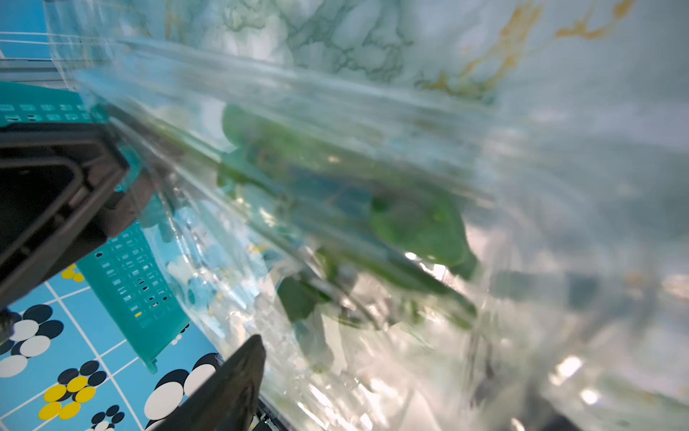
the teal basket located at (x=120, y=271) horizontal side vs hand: Left.
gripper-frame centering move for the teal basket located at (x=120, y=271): Left: 26.5 cm and down: 8.8 cm.
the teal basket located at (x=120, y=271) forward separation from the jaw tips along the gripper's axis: 14.7 cm.
